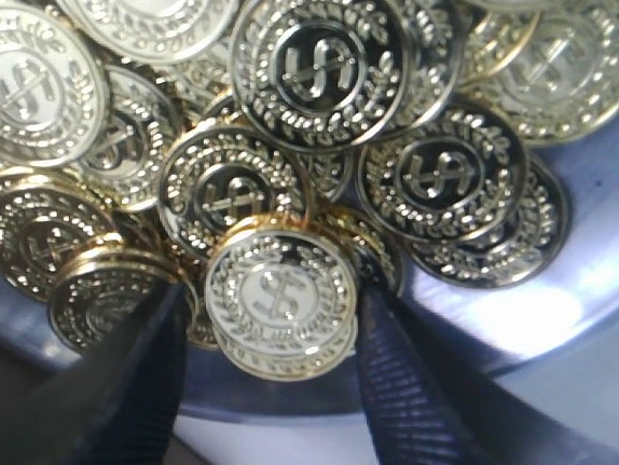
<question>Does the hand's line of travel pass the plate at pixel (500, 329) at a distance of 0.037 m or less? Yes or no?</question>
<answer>no</answer>
